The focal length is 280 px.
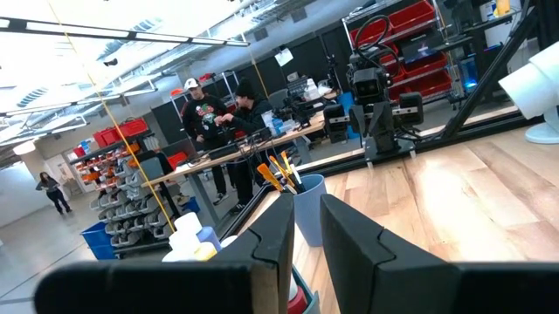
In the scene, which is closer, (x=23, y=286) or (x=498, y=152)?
(x=498, y=152)

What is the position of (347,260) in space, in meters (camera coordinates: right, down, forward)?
(0.017, 0.027, 0.074)

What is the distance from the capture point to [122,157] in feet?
9.244

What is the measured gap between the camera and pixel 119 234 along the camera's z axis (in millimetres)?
3215

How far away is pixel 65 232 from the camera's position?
179.84 inches

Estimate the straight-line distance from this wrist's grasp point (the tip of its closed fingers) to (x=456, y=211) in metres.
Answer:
0.419

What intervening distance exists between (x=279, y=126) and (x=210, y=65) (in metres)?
3.384

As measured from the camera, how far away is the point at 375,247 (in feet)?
0.211

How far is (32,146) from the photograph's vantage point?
479.1cm

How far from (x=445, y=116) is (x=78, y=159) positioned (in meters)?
4.410

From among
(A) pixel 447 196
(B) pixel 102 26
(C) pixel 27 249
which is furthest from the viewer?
(C) pixel 27 249

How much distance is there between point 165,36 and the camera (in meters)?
4.135

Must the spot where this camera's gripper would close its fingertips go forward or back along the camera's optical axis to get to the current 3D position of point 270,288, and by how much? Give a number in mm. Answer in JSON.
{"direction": "back", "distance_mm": 56}

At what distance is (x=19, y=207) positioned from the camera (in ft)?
15.472

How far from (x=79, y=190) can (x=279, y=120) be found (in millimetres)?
4661

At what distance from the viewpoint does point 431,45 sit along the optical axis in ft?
12.737

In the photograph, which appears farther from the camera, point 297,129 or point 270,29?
point 270,29

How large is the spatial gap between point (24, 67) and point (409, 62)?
541.6 cm

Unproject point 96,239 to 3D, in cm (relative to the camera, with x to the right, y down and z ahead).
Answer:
(-225.3, 97.4, 340.5)

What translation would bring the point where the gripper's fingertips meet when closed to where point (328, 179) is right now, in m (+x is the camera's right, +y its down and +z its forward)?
(0.118, 0.035, 0.665)

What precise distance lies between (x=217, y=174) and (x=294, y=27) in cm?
289.6

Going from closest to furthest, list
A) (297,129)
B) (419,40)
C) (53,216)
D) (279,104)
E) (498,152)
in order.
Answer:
(498,152) → (297,129) → (279,104) → (419,40) → (53,216)

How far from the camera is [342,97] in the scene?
4304 millimetres

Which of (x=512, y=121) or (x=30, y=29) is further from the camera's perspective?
(x=30, y=29)

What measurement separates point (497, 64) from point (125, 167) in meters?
3.007

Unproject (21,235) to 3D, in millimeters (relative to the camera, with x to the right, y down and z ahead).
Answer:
(-4484, 1320, 4820)

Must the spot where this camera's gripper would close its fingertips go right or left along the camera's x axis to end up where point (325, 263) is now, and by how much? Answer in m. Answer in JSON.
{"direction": "right", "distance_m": 0.057}
